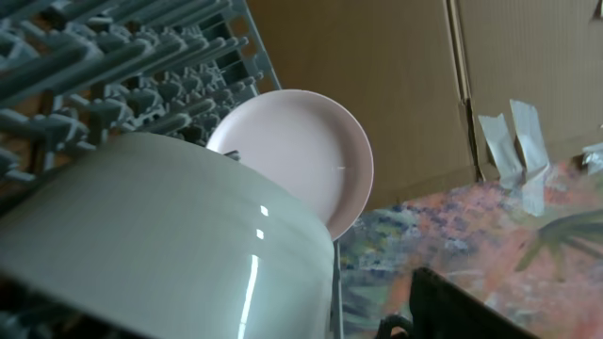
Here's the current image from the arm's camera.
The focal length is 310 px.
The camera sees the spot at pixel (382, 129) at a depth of 0.708 m.
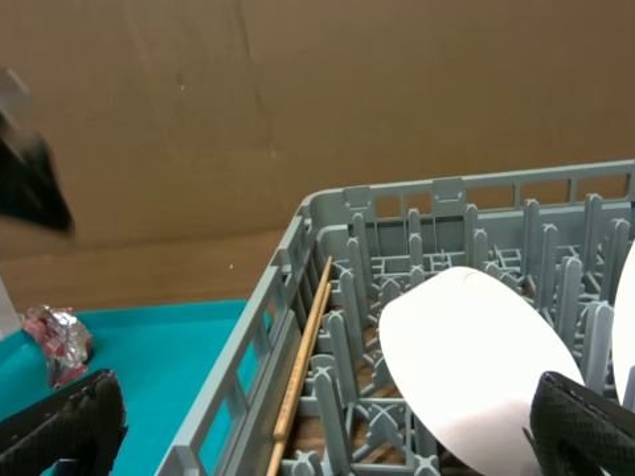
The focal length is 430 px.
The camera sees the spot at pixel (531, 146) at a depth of 0.545 m.
